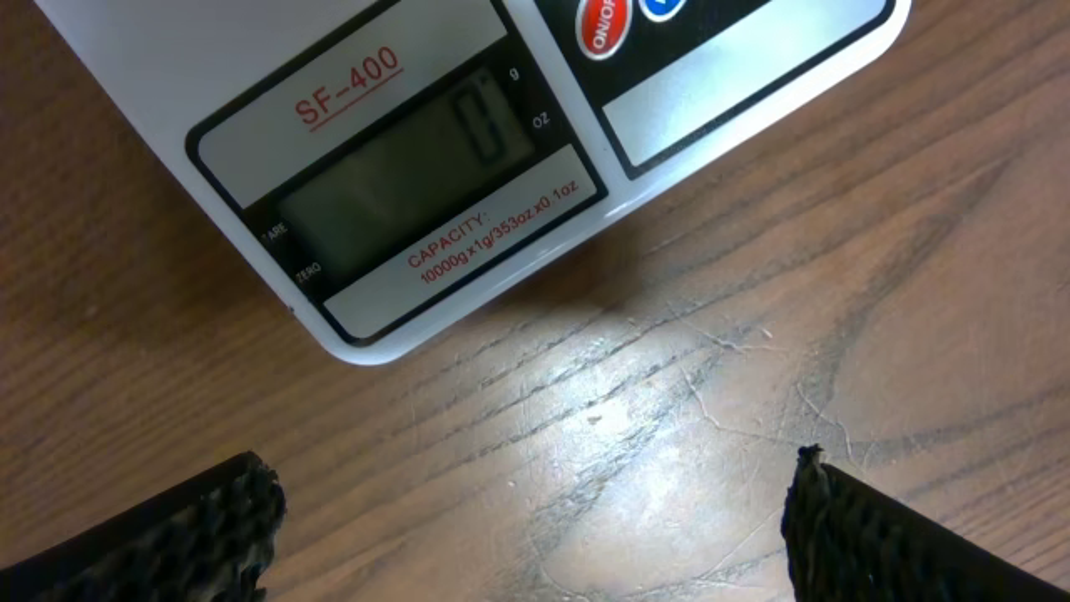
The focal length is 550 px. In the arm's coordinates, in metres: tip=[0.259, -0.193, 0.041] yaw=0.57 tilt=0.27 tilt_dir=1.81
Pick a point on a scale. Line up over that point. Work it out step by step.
Scale: at (407, 141)
Going straight down, the gripper lands at: (517, 386)
Offset right in the picture ≈ -0.024 m
Offset up in the picture ≈ 0.061 m
Picture right, in the arm's axes = (cos(yaw), sin(yaw)) = (cos(0.57), sin(0.57)) = (0.842, 0.540)
Picture up, in the arm's axes = (-sin(yaw), cos(yaw)) = (-0.540, 0.842)
Move = offset right * picture right + offset up * picture up = -0.024 * (0.842, 0.540) + 0.061 * (-0.540, 0.842) = (-0.053, 0.038) m
Target = tip + move = (0.259, -0.193) + (-0.053, 0.038) = (0.206, -0.155) m
Length of the move = sqrt((-0.053)^2 + 0.038^2) = 0.065 m
Lined up before moving (within 0.02 m)? 0.065 >= 0.02, so no
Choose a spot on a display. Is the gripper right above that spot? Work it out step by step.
Display: at (388, 193)
Going straight down, the gripper lands at: (517, 386)
Offset right in the picture ≈ -0.028 m
Offset up in the picture ≈ 0.051 m
Picture right, in the arm's axes = (cos(yaw), sin(yaw)) = (cos(0.57), sin(0.57)) = (0.842, 0.540)
Picture up, in the arm's axes = (-sin(yaw), cos(yaw)) = (-0.540, 0.842)
Move = offset right * picture right + offset up * picture up = -0.028 * (0.842, 0.540) + 0.051 * (-0.540, 0.842) = (-0.051, 0.028) m
Target = tip + move = (0.259, -0.193) + (-0.051, 0.028) = (0.208, -0.165) m
Length of the move = sqrt((-0.051)^2 + 0.028^2) = 0.058 m
Lined up (within 0.02 m)? 0.058 >= 0.02, so no
